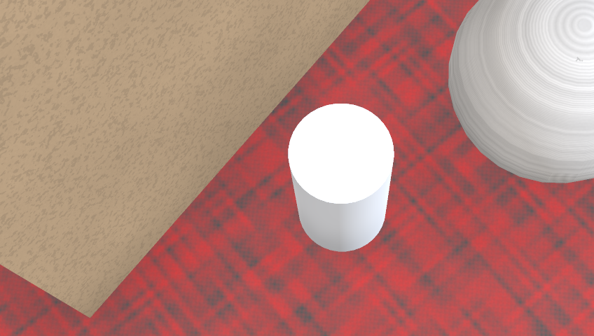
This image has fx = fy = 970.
(1) The cylinder at 341,175 — depth?
Solution: Roughly 28.2 cm from the viewpoint.
(2) The spot at 211,22 — depth?
Solution: Roughly 26.2 cm from the viewpoint.
(3) The spot at 264,57 — depth?
Solution: Roughly 31.4 cm from the viewpoint.
(4) The spot at 237,149 — depth?
Solution: Roughly 35.3 cm from the viewpoint.
(5) The spot at 284,170 — depth?
Solution: Roughly 35.1 cm from the viewpoint.
(6) The spot at 202,123 — depth?
Solution: Roughly 30.6 cm from the viewpoint.
(7) what depth is the spot at 335,214 at
Solution: It's 29.2 cm away.
